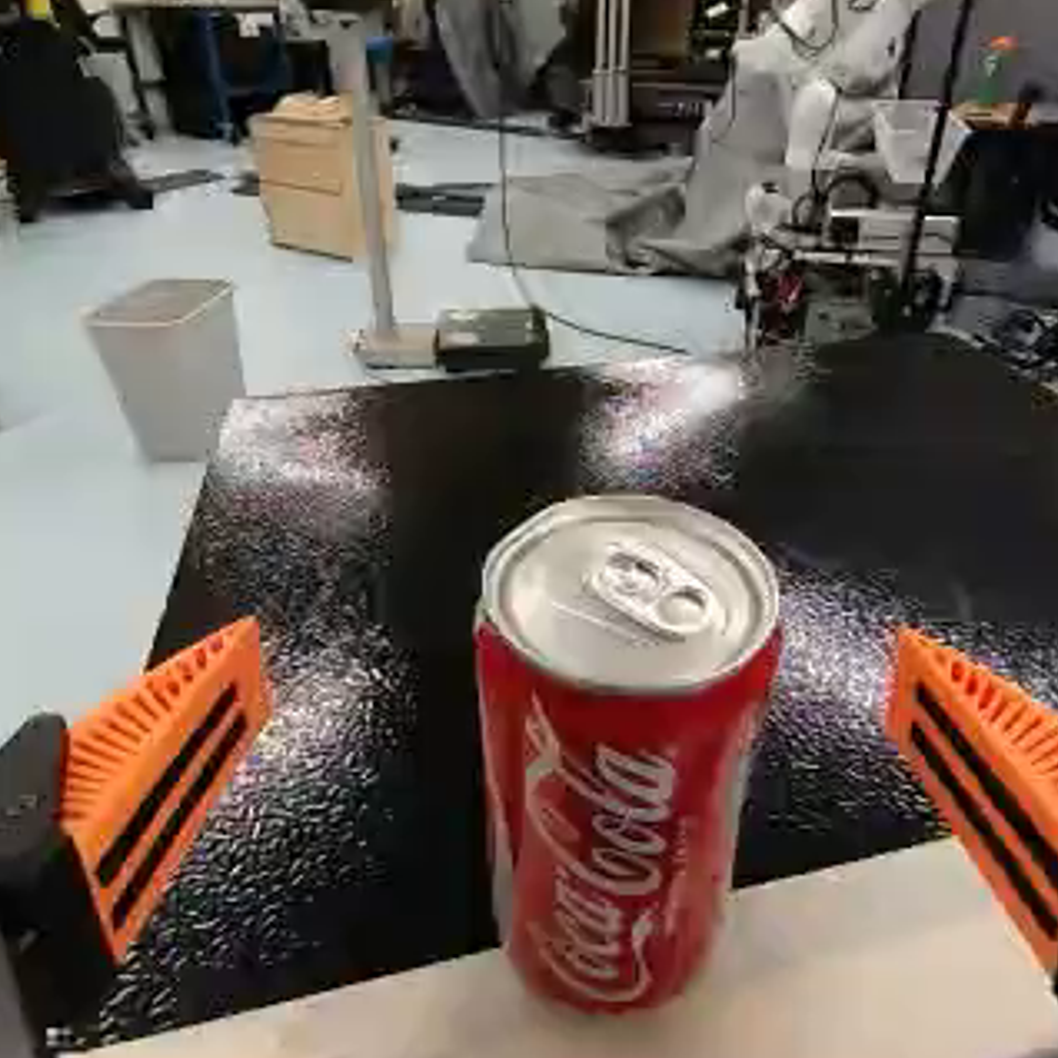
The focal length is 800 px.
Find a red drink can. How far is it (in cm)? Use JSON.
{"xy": [627, 803], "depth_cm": 13.8}
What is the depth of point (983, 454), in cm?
39.8
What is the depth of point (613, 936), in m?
0.160
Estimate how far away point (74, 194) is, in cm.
436.7
